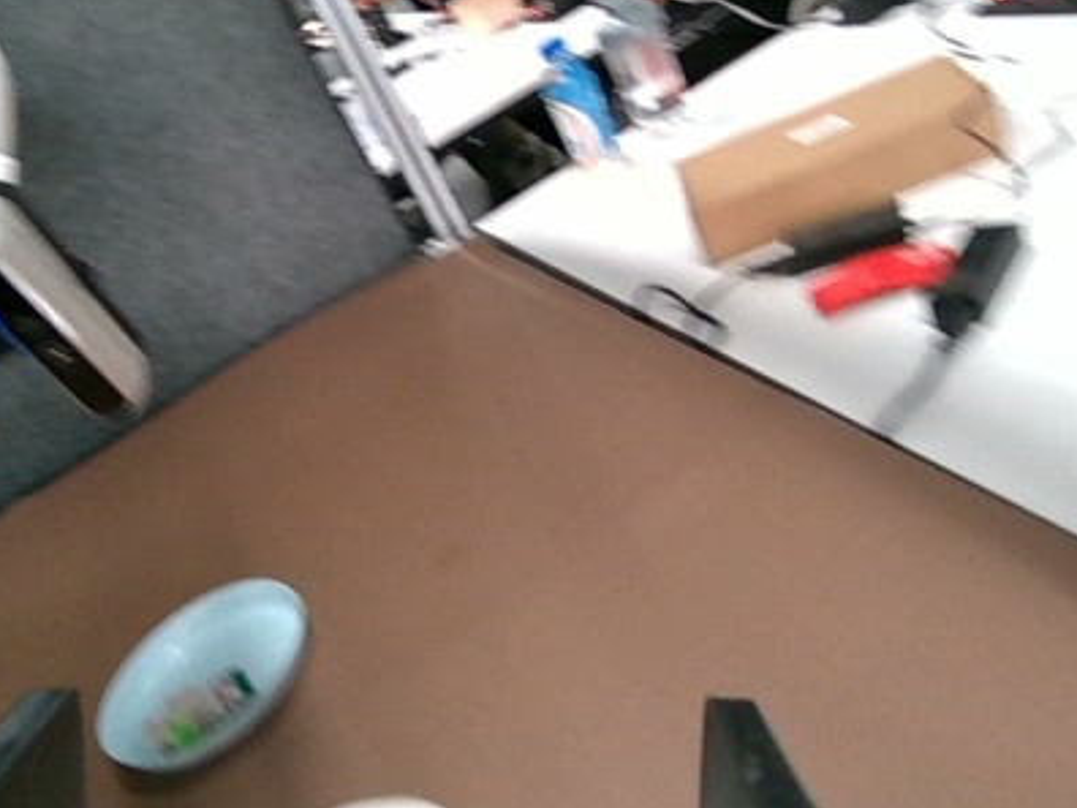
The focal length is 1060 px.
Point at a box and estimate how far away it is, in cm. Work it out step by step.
Position in the image: (882, 140)
Opposite edges: (694, 216), (992, 97)
Size in pixels = √((992 − 694)² + (216 − 97)²) = 321 px
Physical size ≈ 29.5 cm
Depth = focal length × physical size ÷ size in pixels = 1060 × 29.5 ÷ 321 = 97.4 cm
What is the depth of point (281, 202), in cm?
146.7
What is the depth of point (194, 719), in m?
0.79
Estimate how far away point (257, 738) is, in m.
0.77
